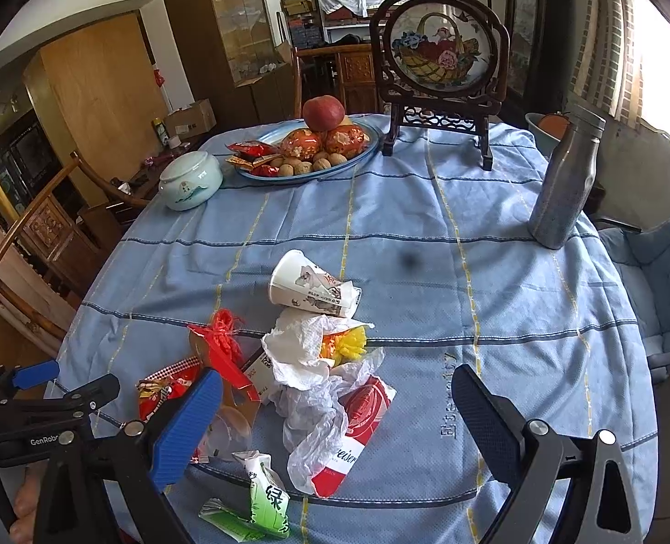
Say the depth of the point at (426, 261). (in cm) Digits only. 34.7
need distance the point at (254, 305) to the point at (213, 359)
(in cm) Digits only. 10.7
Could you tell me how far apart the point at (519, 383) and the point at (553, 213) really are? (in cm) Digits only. 24.3
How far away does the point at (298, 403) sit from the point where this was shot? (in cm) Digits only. 22.0
